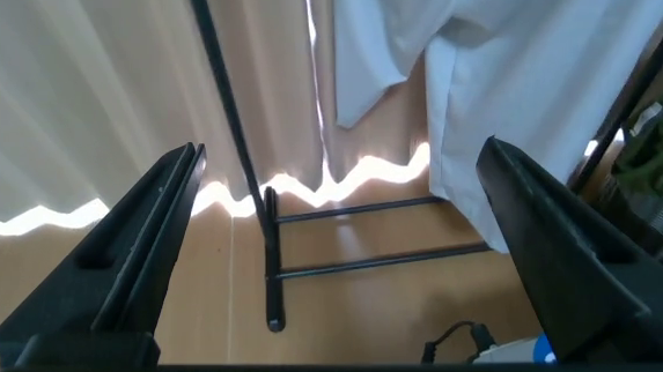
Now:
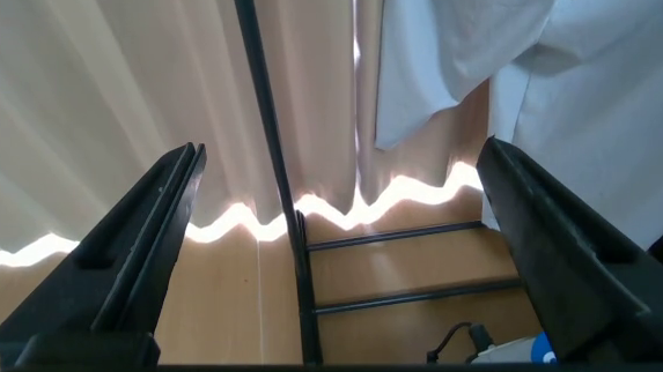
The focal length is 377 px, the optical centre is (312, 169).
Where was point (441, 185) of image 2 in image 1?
[405, 164]
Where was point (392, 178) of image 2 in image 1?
[360, 158]
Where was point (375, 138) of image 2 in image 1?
[336, 116]
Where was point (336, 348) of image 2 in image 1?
[299, 310]
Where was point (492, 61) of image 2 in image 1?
[421, 36]
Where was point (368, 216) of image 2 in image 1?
[337, 194]
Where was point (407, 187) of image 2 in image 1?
[375, 167]
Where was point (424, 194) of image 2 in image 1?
[390, 173]
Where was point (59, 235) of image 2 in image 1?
[48, 207]
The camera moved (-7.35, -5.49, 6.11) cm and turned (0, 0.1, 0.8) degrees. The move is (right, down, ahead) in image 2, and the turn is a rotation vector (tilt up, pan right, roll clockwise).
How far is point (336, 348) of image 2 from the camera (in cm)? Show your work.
Match in image 1: (299, 310)
Lens distortion: small
Corrected for the turn = (299, 310) rotated by (0, -0.1, -0.8) degrees = (300, 310)
Parallax in y = 310 - 348 = -38 px
Pixels from centre = 310 - 169 = 141 px
Depth = (focal length * move down - pixels from centre * move ahead) / parallax = (377 * (-5.49) - 141 * 6.11) / (-38) = (-2069.73 - 861.51) / (-38) = -2931.24 / (-38) = 77.1 cm
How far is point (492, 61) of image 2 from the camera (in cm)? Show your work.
Match in image 1: (421, 36)
Lens distortion: small
Corrected for the turn = (421, 36) rotated by (0, -0.1, -0.8) degrees = (418, 35)
Parallax in x = 418 - 492 = -74 px
Pixels from centre = 418 - 312 = 106 px
Depth = (focal length * move right - pixels from centre * move ahead) / parallax = (377 * (-7.35) - 106 * 6.11) / (-74) = (-2770.95 - 647.66) / (-74) = -3418.61 / (-74) = 46.2 cm
